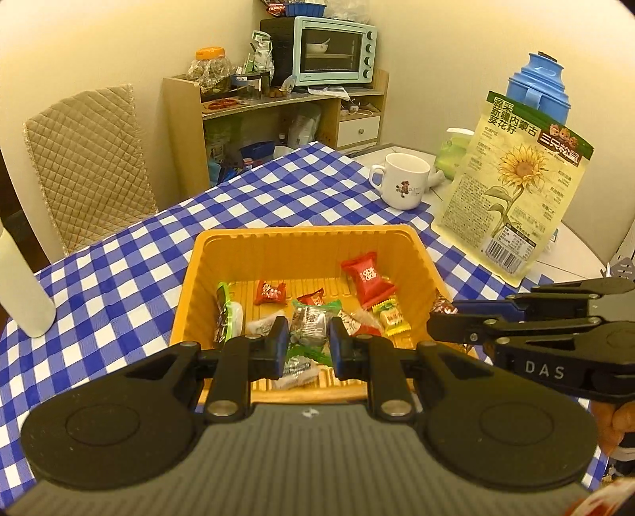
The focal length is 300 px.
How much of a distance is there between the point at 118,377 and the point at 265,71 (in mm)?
1200

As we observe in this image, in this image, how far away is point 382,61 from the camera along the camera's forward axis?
3.782 ft

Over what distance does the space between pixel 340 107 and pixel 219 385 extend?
1237mm

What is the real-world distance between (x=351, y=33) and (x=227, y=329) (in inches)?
50.56

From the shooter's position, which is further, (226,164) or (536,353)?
(226,164)

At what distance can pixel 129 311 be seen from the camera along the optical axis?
12.61 inches

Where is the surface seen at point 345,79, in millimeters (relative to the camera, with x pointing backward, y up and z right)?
(-1147, 760, 155)

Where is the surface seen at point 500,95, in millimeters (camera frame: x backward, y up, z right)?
(-342, 241, 295)

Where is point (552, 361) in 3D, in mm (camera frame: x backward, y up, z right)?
(-87, -47, 103)

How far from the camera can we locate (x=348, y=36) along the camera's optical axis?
40.45 inches

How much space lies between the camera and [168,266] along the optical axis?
0.39 metres

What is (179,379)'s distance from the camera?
70 millimetres

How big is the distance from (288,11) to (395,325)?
116.7 centimetres

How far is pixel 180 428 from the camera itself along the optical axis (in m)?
0.05

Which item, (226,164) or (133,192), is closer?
(133,192)

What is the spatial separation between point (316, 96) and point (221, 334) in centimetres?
100.8

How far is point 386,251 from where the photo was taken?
37.7cm

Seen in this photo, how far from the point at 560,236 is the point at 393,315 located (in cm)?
52.2

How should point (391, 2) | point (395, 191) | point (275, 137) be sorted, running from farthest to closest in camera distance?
point (275, 137) > point (391, 2) > point (395, 191)

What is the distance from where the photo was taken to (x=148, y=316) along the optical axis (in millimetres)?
320

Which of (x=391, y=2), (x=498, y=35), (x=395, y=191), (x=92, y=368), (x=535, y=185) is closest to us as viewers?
(x=92, y=368)

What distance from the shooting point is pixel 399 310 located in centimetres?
35.0

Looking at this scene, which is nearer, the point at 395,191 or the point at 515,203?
the point at 515,203
